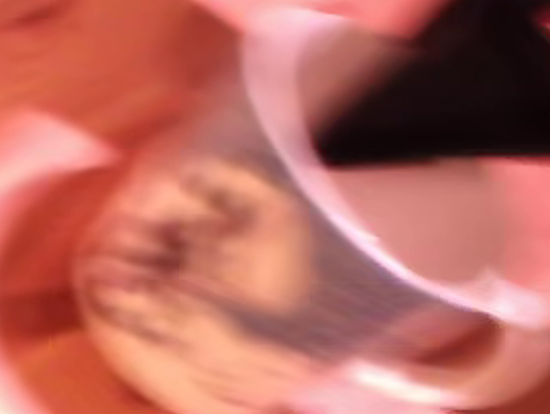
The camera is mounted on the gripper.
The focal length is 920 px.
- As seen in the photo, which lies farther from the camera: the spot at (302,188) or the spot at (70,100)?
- the spot at (70,100)
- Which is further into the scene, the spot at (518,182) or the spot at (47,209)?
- the spot at (518,182)
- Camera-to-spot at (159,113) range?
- 315 millimeters
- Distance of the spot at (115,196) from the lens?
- 298 millimeters
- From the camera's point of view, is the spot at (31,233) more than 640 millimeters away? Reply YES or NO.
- NO
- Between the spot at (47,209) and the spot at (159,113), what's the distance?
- 54 millimeters
